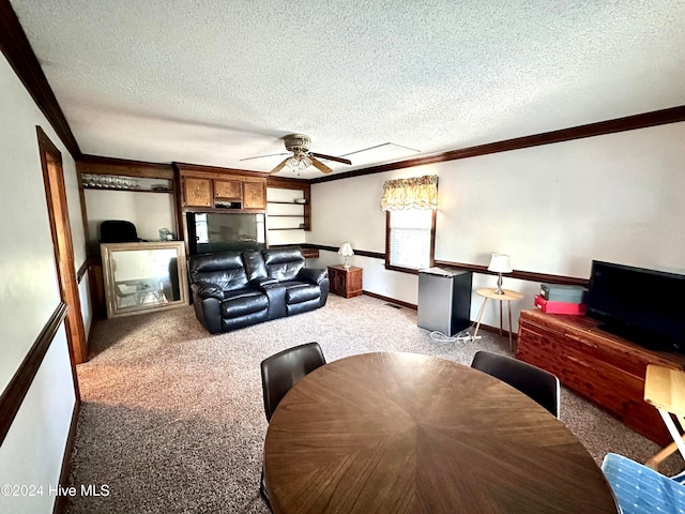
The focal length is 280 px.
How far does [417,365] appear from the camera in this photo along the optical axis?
5.26 ft

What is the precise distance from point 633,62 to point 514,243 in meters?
2.09

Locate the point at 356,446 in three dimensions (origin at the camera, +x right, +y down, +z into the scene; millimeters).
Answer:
(52, 675, 1012)

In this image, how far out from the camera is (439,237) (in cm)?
428

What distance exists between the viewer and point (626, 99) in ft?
7.20

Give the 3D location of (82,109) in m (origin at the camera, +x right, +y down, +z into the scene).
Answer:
(-2.20, -1.25, 2.40)

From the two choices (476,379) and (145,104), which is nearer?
(476,379)

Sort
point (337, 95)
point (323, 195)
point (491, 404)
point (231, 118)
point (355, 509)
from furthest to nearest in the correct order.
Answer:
point (323, 195) > point (231, 118) > point (337, 95) > point (491, 404) > point (355, 509)

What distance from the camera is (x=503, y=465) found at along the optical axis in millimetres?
939

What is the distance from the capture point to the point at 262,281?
4.62 m

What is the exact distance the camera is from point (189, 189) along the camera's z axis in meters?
4.86

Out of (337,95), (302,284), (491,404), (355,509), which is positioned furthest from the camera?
(302,284)

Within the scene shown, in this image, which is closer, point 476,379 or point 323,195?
point 476,379

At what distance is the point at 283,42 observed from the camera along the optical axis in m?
1.48

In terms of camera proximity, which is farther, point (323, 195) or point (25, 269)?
point (323, 195)

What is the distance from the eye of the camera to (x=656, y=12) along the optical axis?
1261 millimetres

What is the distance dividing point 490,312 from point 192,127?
416 centimetres

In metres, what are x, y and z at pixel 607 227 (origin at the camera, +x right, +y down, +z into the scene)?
(2.60, -0.29, 2.78)

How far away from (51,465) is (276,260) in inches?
147

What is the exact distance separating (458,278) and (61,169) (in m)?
4.47

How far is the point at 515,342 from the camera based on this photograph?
3.49 meters

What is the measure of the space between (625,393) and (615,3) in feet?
7.96

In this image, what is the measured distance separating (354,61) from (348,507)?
2.04m
